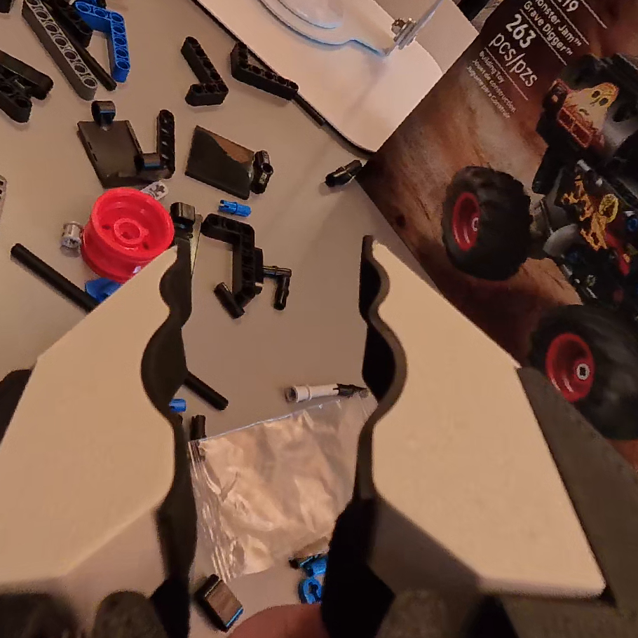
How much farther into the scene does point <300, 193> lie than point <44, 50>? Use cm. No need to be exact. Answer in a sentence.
It's 5 centimeters deeper.

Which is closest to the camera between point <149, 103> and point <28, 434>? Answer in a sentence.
Point <28, 434> sits closer.

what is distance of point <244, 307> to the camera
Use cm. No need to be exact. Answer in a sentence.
I'd say 24 centimeters.

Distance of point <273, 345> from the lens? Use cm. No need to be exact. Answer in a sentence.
I'd estimate 24 centimeters.

